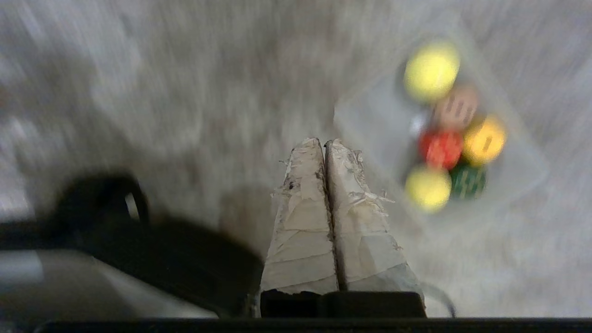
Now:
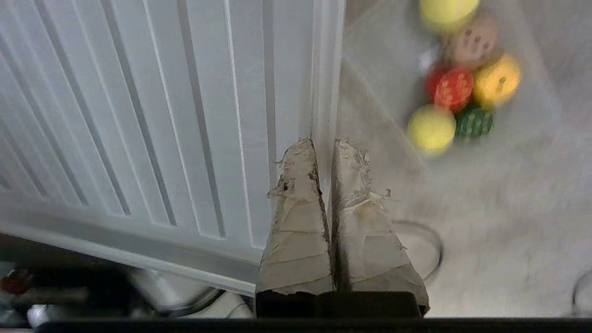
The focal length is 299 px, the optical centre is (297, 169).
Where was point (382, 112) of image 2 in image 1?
[380, 171]
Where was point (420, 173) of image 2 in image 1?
[422, 230]
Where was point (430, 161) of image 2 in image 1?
[431, 216]
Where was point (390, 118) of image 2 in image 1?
[387, 177]
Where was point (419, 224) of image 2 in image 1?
[427, 285]
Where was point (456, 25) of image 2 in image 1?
[440, 92]
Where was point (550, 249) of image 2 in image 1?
[570, 313]
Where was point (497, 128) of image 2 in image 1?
[492, 185]
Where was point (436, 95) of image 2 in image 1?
[429, 153]
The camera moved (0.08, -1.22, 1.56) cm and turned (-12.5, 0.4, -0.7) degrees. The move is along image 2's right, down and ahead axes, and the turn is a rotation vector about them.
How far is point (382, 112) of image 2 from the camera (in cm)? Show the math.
In image 1: (380, 171)
Lens distortion: small
Without the rotation = (380, 171) rotated by (12.5, -0.4, 0.7) degrees = (380, 106)
Parallax in y = 106 - 112 = -6 px, too small to triangulate
Estimated depth ≈ 46.6 cm
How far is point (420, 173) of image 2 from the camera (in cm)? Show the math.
In image 1: (422, 230)
Lens distortion: small
Without the rotation = (422, 230) rotated by (12.5, -0.4, 0.7) degrees = (417, 165)
Parallax in y = 165 - 173 = -8 px, too small to triangulate
Estimated depth ≈ 52.3 cm
